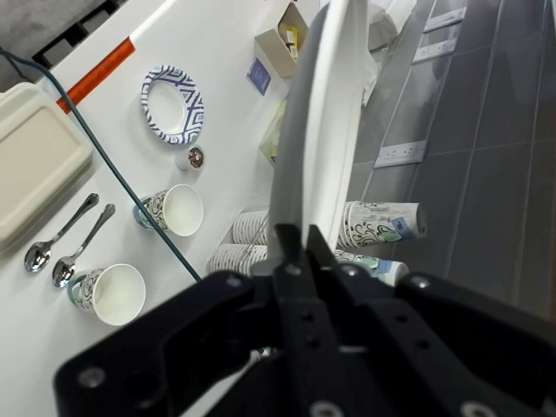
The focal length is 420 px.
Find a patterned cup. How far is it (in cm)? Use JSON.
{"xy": [105, 288], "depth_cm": 60.4}
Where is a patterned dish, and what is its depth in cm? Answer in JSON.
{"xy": [169, 74], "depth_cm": 82.1}
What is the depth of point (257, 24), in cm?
106.5
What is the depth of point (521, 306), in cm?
63.8
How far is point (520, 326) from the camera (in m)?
0.10
